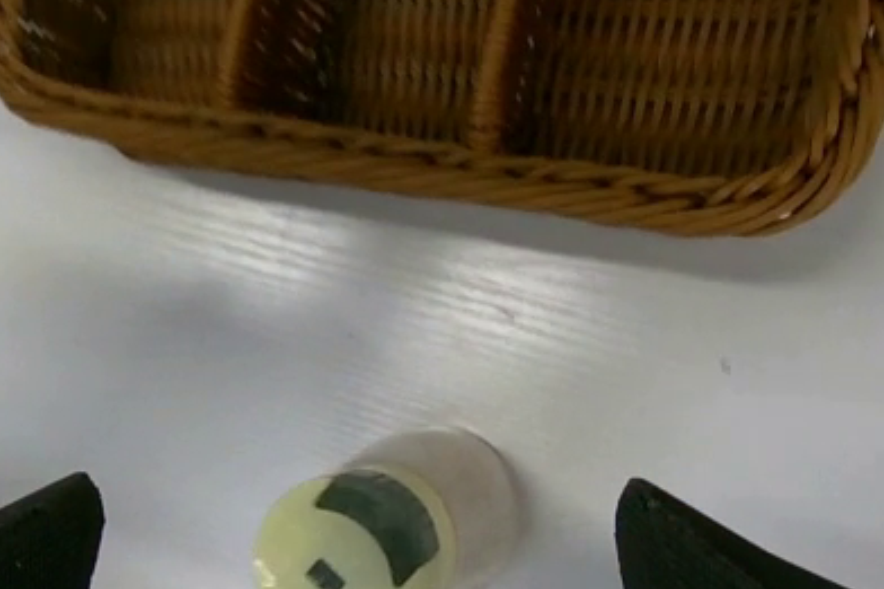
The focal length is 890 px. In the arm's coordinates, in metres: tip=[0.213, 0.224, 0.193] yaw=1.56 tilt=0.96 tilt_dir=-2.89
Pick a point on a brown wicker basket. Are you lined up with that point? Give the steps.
Brown wicker basket: at (652, 39)
Where the gripper would land if it went straight down: (544, 457)
Gap right in the picture ≈ 0.039 m
Gap up in the picture ≈ 0.140 m
Picture right, in the arm's axes = (cos(yaw), sin(yaw)) = (cos(1.56), sin(1.56)) = (0.011, 1.000)
Picture up, in the arm's axes = (-sin(yaw), cos(yaw)) = (-1.000, 0.011)
Move = gap right · picture right + gap up · picture up = 0.039 · (0.011, 1.000) + 0.140 · (-1.000, 0.011) = (-0.140, 0.041) m
New position = tip + move = (0.213, 0.224) + (-0.140, 0.041) = (0.073, 0.265) m
Length of the move = √((-0.140)² + 0.041²) = 0.146 m
Lined up (within 0.02 m)? 0.146 ≥ 0.02, so no
